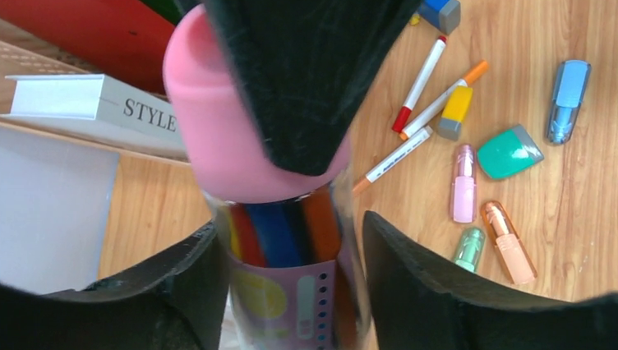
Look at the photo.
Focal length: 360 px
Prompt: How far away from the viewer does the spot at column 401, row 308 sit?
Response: 8.8 centimetres

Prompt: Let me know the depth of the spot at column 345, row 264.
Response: 10.1 centimetres

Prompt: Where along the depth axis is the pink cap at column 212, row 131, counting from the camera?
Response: 7.3 centimetres

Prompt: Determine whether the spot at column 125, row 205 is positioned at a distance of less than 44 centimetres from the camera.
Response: no

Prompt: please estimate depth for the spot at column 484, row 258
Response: 37.5 centimetres

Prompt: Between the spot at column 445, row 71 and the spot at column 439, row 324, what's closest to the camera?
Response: the spot at column 439, row 324

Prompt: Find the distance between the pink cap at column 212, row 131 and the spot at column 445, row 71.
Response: 40.4 centimetres

